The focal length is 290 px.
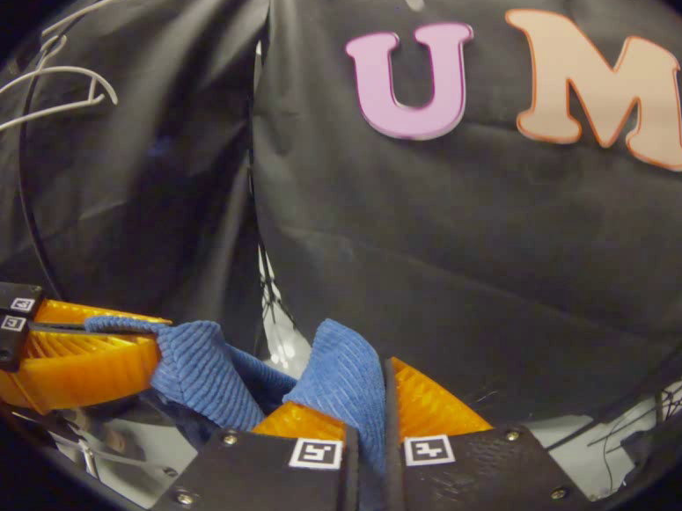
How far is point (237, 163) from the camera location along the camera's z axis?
0.68 meters

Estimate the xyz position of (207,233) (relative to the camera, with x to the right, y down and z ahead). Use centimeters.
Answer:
(-35.3, -6.2, 67.5)

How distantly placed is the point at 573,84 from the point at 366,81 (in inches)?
16.38

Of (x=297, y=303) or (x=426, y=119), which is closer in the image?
(x=426, y=119)

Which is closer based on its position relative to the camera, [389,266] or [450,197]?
[450,197]

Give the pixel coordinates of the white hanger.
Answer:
(41, 91)

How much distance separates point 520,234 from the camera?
40.7 centimetres

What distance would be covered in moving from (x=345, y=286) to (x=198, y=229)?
16.09 inches

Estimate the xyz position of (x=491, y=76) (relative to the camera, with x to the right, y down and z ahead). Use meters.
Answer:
(0.245, -0.347, 0.328)

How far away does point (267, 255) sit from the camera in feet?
2.59

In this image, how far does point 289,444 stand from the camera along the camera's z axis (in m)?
0.07

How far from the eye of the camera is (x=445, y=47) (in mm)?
344

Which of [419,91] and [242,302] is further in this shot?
[242,302]

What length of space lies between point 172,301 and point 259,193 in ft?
1.33

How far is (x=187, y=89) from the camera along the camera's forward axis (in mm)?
487

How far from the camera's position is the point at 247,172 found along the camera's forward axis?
707mm

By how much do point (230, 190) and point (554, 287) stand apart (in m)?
0.78

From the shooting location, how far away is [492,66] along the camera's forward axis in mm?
316
